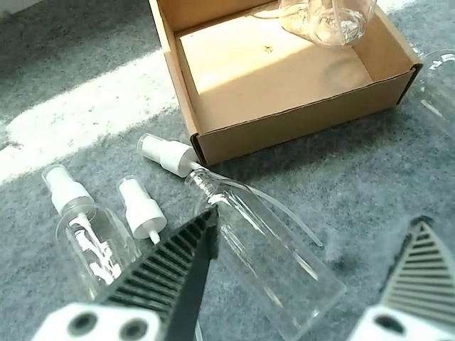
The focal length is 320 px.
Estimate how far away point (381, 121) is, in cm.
23.4
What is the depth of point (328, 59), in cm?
26.4
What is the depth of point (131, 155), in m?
0.250
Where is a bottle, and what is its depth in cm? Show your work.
Position in the image: (293, 287)
Endpoints: (189, 174), (317, 316)
Apparent size = √((317 − 189)² + (316 − 174)²) = 191 px
True size ≈ 11.5 cm
Distance = focal length × true size ÷ apparent size = 320 × 11.5 ÷ 191 = 19.3 cm
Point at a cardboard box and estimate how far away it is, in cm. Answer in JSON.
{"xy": [257, 87], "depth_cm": 26.1}
